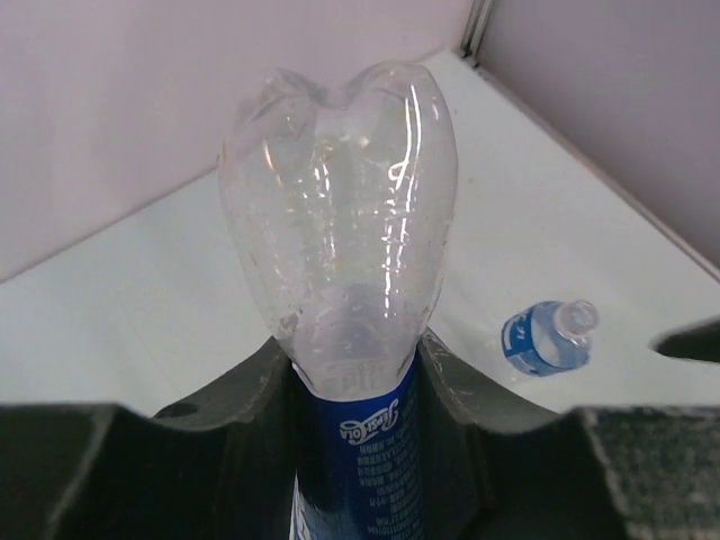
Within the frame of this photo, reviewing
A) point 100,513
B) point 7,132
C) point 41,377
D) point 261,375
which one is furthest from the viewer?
point 41,377

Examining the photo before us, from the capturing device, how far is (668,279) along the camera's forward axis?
0.615 metres

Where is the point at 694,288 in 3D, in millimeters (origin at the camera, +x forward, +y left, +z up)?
(612, -465, -21)

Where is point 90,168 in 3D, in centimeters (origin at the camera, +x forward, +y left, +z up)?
(51.2, 32.2, 12.4)

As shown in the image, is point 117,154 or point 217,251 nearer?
point 117,154

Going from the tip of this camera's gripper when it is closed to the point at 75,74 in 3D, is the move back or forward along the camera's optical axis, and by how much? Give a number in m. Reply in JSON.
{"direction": "forward", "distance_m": 0.276}

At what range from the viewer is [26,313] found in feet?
1.750

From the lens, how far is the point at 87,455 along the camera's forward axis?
0.035m

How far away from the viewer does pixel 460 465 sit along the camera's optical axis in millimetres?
63

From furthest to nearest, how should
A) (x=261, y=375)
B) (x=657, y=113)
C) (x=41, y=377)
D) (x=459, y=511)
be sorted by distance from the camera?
(x=657, y=113) → (x=41, y=377) → (x=261, y=375) → (x=459, y=511)

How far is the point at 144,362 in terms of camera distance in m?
0.520

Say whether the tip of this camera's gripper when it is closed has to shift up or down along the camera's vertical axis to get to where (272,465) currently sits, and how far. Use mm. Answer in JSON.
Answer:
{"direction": "down", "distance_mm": 20}

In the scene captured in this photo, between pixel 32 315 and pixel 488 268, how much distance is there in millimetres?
585

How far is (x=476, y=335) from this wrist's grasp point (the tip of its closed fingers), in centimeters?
44.1

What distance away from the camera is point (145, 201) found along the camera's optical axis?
608 millimetres

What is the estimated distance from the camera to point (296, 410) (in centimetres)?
11.3

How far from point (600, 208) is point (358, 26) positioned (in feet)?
1.457

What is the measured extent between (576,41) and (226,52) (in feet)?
1.706

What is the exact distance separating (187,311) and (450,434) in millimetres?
535

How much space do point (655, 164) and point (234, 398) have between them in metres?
0.783

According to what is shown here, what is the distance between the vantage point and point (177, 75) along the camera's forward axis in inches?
19.50

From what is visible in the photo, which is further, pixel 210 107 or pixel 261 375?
pixel 210 107

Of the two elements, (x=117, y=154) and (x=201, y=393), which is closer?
(x=201, y=393)

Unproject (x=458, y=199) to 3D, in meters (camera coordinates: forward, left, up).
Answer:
(0.646, -0.139, 0.108)

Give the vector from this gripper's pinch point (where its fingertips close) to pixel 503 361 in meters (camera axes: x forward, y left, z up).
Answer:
(0.400, -0.177, -0.093)

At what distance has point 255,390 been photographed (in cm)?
8.6

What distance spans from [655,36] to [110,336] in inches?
31.58
